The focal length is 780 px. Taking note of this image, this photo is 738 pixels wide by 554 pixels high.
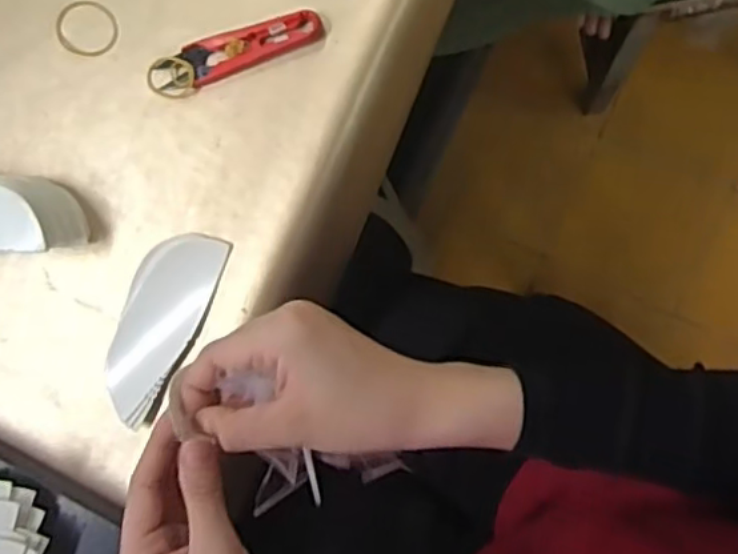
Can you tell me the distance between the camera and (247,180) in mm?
508

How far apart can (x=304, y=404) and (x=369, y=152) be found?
22.3cm

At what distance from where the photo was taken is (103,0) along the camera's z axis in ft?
1.706

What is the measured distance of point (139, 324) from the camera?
518 millimetres

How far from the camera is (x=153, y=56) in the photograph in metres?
0.521

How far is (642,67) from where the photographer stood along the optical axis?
1115 millimetres

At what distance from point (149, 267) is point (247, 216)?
2.96 inches

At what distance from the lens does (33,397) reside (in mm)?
538

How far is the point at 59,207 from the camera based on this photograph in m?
0.497

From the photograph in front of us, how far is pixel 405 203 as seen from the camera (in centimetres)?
112.6

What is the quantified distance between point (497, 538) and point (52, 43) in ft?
1.474

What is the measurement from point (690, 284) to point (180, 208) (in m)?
0.836

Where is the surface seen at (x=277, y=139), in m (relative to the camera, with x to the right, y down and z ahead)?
(-0.061, -0.092, 0.504)

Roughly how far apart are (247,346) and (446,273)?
80.5 centimetres

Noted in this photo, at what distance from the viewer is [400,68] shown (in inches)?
20.64

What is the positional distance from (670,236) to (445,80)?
0.387 m

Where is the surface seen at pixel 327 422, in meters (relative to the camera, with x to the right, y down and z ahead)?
(-0.021, 0.067, 0.377)

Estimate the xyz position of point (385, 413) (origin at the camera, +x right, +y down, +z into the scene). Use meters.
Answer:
(0.007, 0.063, 0.379)
